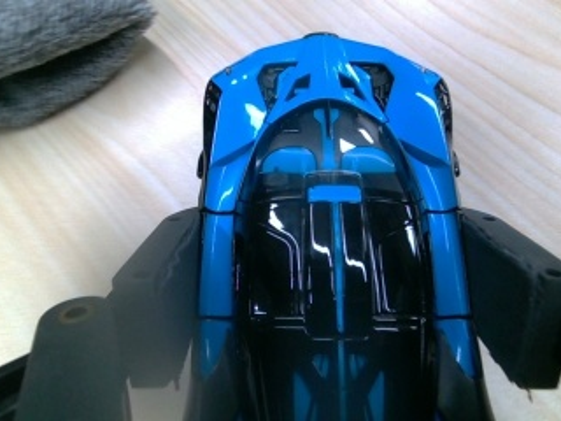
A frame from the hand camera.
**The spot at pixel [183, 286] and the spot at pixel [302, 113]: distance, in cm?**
Approximately 4.7 cm

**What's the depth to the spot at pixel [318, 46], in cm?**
Approximately 9.8 cm

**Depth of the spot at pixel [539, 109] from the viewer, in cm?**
Approximately 13.9 cm

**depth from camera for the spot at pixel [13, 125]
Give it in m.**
Approximately 0.150 m

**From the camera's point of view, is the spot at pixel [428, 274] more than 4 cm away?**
Yes

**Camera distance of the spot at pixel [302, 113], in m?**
Approximately 0.090 m

